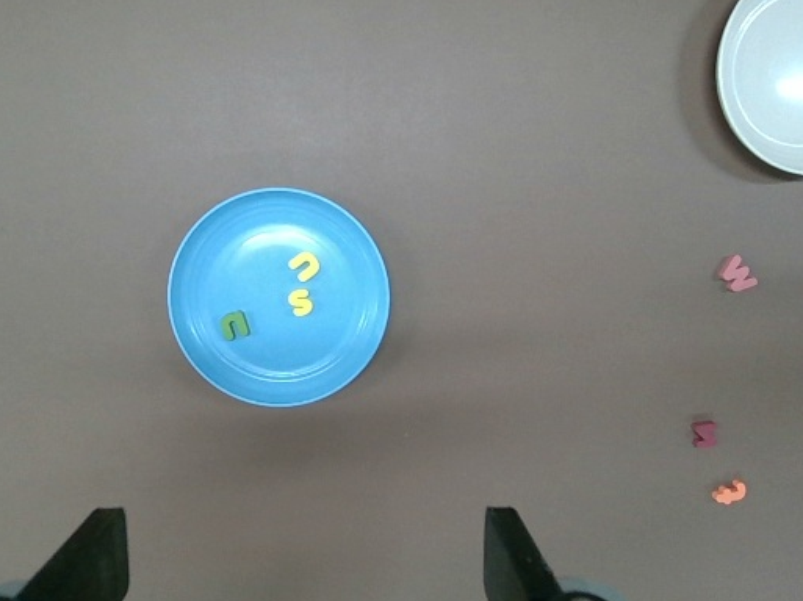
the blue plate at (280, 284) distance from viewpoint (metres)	0.56
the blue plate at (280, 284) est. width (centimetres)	20
